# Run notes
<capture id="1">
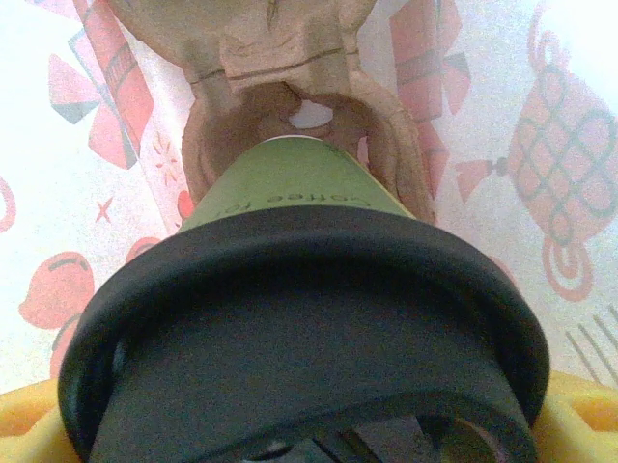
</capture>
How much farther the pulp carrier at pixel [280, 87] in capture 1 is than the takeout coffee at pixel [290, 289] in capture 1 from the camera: 9.2 cm.
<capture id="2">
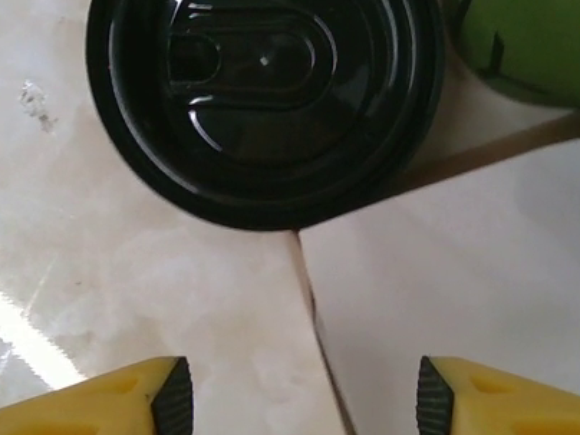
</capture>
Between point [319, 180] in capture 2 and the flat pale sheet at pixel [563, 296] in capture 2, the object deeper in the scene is the flat pale sheet at pixel [563, 296] in capture 2.
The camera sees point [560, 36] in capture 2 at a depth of 10.9 cm.
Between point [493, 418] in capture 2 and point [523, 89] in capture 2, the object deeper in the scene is point [523, 89] in capture 2.
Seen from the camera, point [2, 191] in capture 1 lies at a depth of 19.9 cm.
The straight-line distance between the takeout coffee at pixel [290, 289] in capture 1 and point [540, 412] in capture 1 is 5.0 cm.
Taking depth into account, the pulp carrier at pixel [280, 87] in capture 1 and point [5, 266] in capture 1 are 19.4 cm apart.
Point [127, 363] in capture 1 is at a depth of 6.3 cm.
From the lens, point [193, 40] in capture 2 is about 15.4 cm away.
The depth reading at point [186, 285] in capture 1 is 6.0 cm.
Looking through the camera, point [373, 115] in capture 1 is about 15.3 cm away.
